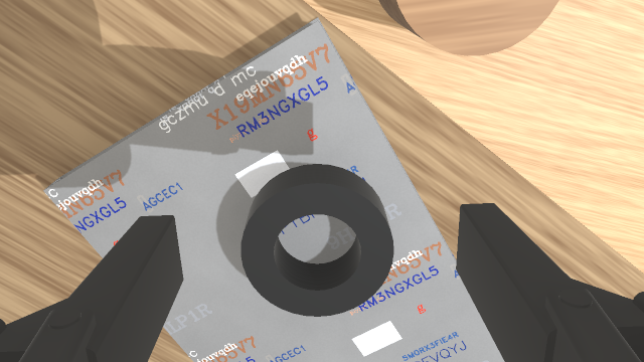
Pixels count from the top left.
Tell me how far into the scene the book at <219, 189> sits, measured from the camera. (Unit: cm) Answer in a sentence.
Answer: Seen from the camera, the book at <219, 189> lies at a depth of 19.9 cm.
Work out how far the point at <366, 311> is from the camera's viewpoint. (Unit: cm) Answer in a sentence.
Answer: The point at <366, 311> has a depth from the camera of 22.1 cm.
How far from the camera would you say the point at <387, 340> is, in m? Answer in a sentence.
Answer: From the lens, the point at <387, 340> is about 0.228 m away.
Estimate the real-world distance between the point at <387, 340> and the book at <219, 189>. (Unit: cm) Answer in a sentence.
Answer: The Euclidean distance from the point at <387, 340> to the book at <219, 189> measures 10.0 cm.
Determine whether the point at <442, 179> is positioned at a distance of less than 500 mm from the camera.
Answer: yes
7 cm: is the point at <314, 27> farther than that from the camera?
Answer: yes
